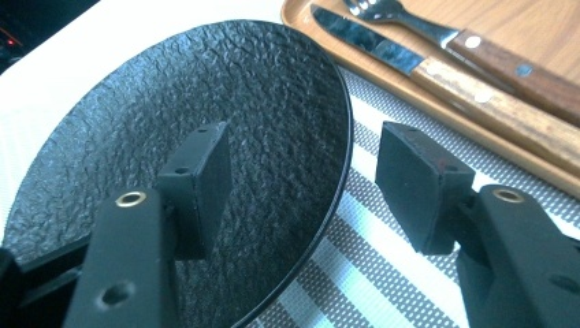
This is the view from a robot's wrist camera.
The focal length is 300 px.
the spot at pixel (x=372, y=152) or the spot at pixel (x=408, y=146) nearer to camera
The spot at pixel (x=408, y=146)
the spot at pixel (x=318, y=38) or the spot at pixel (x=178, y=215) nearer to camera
The spot at pixel (x=178, y=215)
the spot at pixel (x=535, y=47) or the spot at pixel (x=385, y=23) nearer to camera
The spot at pixel (x=535, y=47)
